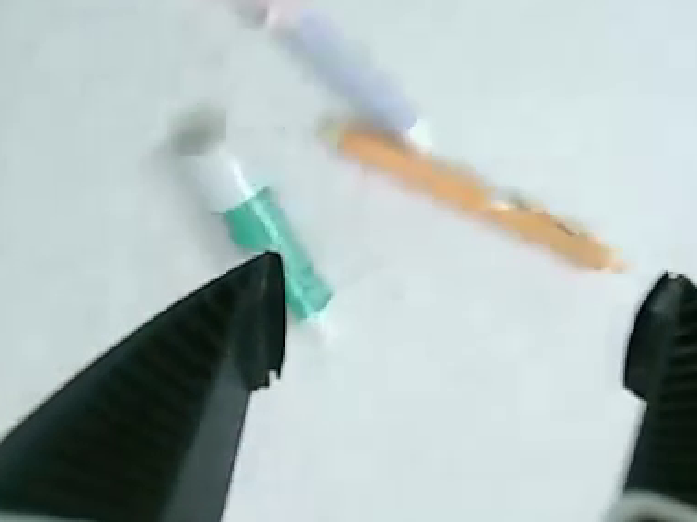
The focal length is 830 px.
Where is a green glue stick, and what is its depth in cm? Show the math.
Location: (251, 212)
Opposite edges: (187, 118), (315, 315)
Apparent size = sqrt((315 - 187)**2 + (315 - 118)**2) = 235 px
Physical size ~ 8.4 cm
Depth = focal length * physical size / apparent size = 830 * 8.4 / 235 = 29.7 cm
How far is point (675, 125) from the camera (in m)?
0.353
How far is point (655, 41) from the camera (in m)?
0.344
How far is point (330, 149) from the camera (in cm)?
29.4
